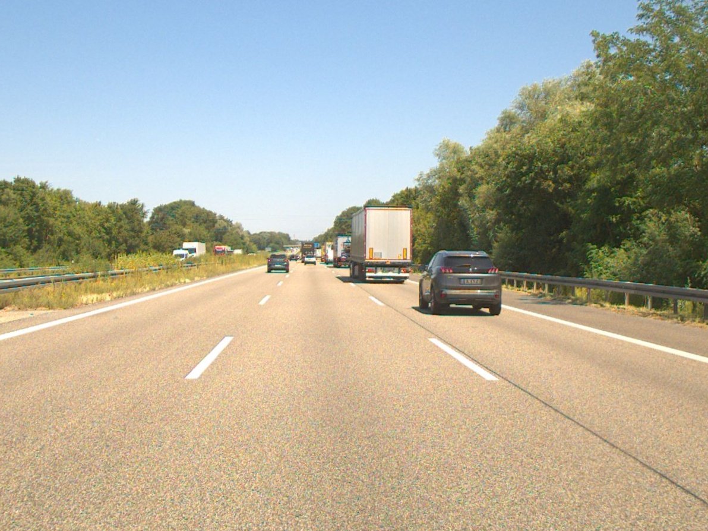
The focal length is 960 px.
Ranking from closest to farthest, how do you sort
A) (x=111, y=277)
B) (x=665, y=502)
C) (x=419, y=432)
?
(x=665, y=502) → (x=419, y=432) → (x=111, y=277)

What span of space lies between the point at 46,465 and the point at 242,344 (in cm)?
928

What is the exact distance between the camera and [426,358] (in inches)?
562

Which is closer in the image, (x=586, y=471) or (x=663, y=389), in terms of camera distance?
(x=586, y=471)

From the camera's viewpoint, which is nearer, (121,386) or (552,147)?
(121,386)

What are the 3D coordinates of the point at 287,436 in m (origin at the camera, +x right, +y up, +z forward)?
(-0.57, -1.37, 8.10)

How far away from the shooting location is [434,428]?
330 inches

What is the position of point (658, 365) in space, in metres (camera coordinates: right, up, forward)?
(4.28, -1.34, 13.63)

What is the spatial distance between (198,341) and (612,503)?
11446 mm

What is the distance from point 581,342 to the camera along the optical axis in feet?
56.8

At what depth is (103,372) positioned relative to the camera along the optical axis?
1227 cm

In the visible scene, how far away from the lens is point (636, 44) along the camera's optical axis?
31.1m

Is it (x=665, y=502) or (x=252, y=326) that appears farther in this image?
(x=252, y=326)

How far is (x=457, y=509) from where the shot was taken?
584cm

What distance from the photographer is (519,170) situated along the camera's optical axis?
5104 centimetres

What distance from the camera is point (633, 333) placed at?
63.3 ft

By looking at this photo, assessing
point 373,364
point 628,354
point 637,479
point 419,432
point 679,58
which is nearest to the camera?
point 637,479

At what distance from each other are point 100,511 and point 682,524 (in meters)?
3.38

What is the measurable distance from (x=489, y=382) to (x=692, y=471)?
484 centimetres

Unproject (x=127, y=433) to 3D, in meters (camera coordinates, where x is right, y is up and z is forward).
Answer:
(-1.92, -1.35, 8.09)

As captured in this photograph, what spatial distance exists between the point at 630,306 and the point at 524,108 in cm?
3809

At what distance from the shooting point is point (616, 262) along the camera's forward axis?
40.5m

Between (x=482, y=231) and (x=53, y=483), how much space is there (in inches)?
2580
